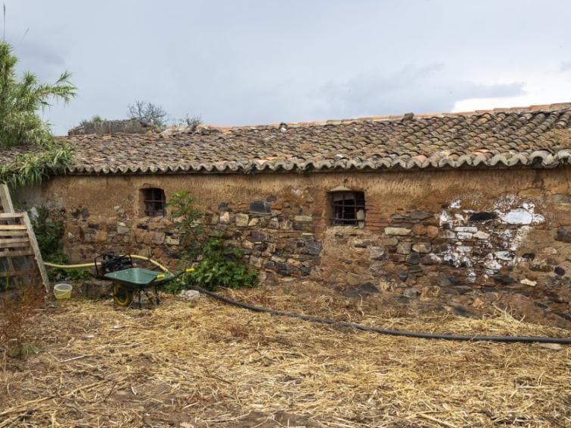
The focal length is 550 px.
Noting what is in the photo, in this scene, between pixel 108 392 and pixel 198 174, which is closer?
pixel 108 392

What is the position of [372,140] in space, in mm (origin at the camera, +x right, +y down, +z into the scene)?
(1489, -1251, 9741)

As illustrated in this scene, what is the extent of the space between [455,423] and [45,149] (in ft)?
37.4

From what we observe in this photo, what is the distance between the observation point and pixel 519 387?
5422mm

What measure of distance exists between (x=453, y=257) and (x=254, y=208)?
134 inches

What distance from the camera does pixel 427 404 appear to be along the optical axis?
4974 mm

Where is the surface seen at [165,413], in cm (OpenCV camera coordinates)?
(-104, 174, 467)

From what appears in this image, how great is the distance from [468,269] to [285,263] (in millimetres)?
2941

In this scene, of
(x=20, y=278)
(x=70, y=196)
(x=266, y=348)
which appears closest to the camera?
(x=266, y=348)

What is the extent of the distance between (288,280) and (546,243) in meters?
3.92

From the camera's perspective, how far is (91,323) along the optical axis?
7.66 metres

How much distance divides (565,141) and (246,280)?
5246 millimetres

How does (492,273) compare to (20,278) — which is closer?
(492,273)

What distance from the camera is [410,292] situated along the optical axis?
27.2ft

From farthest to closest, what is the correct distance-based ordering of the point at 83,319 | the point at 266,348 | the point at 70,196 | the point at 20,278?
1. the point at 70,196
2. the point at 20,278
3. the point at 83,319
4. the point at 266,348

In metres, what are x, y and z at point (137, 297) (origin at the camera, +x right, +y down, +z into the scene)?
(-2.39, 1.34, 8.77)

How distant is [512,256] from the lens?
7.62m

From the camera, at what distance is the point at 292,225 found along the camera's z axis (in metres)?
9.22

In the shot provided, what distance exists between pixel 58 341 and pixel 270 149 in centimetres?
526

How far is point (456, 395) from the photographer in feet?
17.0

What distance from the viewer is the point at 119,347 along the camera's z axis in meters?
6.59

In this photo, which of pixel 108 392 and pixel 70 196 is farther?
pixel 70 196

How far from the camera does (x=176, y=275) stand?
9.19 metres
